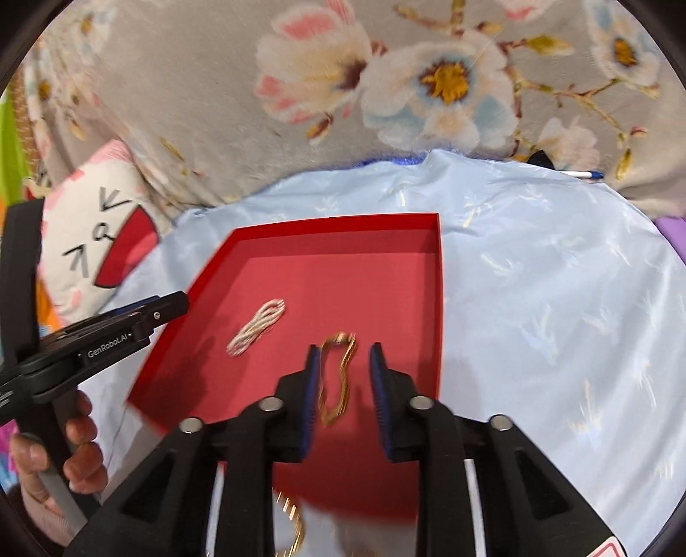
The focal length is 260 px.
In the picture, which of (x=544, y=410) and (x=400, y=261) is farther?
(x=400, y=261)

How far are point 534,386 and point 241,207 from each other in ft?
1.56

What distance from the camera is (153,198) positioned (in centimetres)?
49.3

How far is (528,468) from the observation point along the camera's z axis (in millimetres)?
45

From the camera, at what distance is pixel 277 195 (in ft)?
1.35

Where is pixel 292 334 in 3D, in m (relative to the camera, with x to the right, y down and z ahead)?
(-0.048, 0.043, 0.237)

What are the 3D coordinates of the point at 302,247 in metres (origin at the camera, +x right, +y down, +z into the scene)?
(-0.049, -0.047, 0.304)

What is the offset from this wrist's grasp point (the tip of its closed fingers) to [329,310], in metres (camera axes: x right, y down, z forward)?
(-0.015, -0.016, 0.118)

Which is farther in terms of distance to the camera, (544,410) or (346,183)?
(346,183)

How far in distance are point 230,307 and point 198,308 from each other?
0.04m

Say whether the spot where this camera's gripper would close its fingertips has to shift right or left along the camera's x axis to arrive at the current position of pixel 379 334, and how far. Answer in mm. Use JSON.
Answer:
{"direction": "right", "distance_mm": 28}

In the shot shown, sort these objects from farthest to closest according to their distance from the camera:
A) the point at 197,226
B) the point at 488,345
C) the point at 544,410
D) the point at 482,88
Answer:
the point at 197,226, the point at 482,88, the point at 488,345, the point at 544,410

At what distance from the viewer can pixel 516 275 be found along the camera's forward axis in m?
0.21

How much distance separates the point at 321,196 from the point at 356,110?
0.453 feet

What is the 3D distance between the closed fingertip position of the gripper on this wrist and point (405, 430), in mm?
63

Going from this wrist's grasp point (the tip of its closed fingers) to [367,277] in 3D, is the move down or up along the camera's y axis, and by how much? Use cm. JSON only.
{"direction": "up", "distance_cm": 4.8}

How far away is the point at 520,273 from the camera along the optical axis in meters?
0.21

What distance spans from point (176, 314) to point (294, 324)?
11.0 cm

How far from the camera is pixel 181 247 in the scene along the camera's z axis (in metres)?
0.40

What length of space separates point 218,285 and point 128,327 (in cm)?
18.1

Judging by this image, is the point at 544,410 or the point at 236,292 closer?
the point at 544,410

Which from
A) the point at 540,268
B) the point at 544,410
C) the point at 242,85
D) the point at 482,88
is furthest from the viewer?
the point at 242,85

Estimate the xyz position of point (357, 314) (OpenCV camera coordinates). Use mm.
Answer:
(12, 23, 236)

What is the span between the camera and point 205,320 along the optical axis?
0.876ft

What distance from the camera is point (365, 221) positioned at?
0.854ft

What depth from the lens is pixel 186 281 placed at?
1.101 feet

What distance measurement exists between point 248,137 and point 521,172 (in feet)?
1.38
